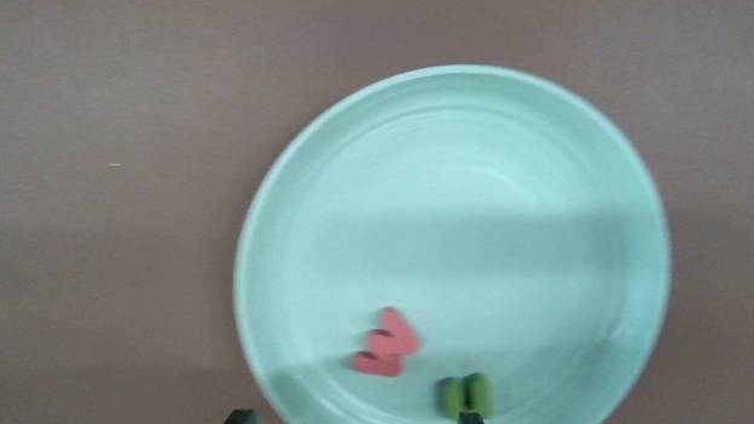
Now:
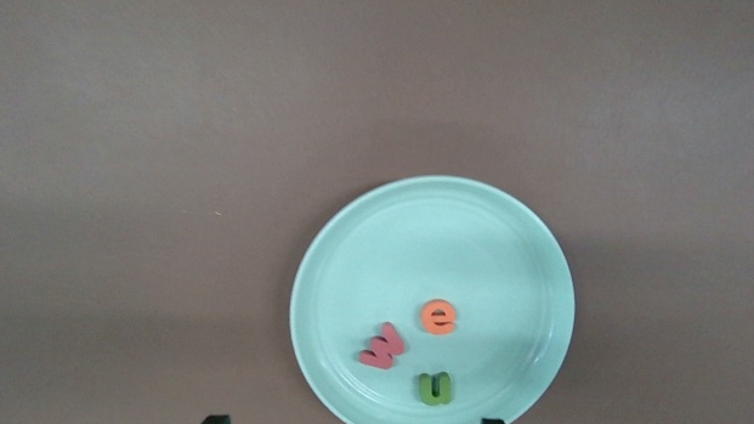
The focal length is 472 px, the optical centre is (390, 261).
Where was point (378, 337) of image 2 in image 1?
[376, 330]
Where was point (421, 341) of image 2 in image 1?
[442, 331]
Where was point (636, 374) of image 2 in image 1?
[750, 352]
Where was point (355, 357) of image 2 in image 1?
[344, 364]
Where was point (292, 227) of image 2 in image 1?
[231, 176]
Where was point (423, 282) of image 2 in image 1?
[437, 243]
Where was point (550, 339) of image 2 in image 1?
[633, 314]
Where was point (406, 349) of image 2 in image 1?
[419, 344]
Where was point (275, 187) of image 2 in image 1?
[197, 115]
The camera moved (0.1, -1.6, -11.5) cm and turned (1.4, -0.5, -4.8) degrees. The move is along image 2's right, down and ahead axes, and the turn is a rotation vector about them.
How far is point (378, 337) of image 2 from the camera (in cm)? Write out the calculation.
Same point in image 1: (376, 330)
Lens distortion: small
Without the rotation = (376, 330) rotated by (-1.4, 0.5, 4.8) degrees = (374, 341)
Parallax in x = 374 − 378 = -4 px, too small to triangulate
Estimated depth ≈ 34.9 cm
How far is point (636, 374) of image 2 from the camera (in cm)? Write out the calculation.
Same point in image 1: (750, 352)
Lens distortion: small
Without the rotation = (750, 352) rotated by (-1.4, 0.5, 4.8) degrees = (749, 395)
Parallax in x = 749 − 636 = 113 px
Pixels from centre = 749 − 390 = 359 px
Depth = (focal length × move right − pixels from centre × move ahead) ÷ parallax = (472 × 0.1 − 359 × (-11.5)) ÷ 113 = (47.2 − (-4128.5)) ÷ 113 = 4175.7 ÷ 113 = 37.0 cm
